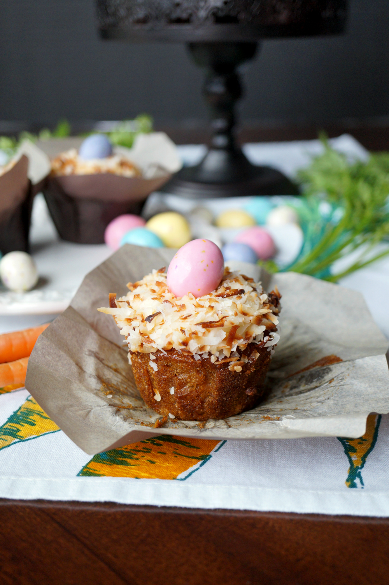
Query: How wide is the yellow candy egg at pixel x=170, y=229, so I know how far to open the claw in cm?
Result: 2.6cm
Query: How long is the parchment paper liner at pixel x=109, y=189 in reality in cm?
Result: 8.7cm
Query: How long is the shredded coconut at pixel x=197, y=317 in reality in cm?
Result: 7.4cm
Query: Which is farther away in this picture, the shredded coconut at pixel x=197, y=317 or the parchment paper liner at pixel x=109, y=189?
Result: The parchment paper liner
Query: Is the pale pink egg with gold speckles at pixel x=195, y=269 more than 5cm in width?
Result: No
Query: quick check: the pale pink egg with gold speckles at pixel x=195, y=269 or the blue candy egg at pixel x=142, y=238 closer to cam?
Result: The pale pink egg with gold speckles
